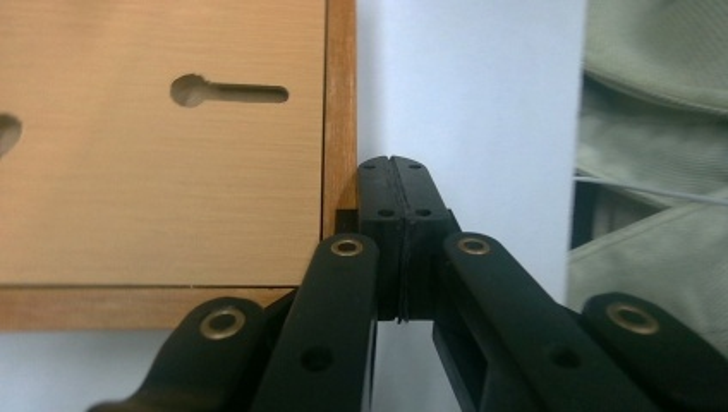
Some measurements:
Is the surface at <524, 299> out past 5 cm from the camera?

Yep

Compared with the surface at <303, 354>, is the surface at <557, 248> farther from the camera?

Yep

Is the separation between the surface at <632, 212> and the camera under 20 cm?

Yep

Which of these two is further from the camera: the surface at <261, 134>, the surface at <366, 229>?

surface at <261, 134>

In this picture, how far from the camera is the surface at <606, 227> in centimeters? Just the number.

15.5

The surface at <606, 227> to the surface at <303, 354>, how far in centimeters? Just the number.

15.2

